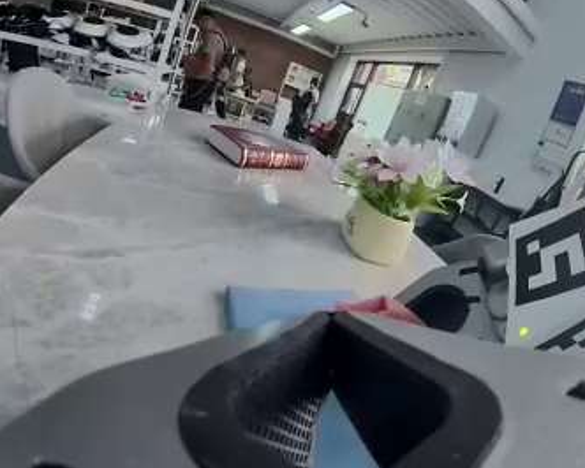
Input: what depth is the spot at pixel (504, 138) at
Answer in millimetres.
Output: 2254 mm
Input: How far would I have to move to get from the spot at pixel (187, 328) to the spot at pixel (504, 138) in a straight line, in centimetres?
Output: 333.5 cm
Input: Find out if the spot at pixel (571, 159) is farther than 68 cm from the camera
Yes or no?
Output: yes
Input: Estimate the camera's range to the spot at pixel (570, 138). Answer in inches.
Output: 63.2 in
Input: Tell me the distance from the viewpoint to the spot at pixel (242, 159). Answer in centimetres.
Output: 54.8 cm
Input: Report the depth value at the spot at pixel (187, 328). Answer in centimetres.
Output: 21.7 cm
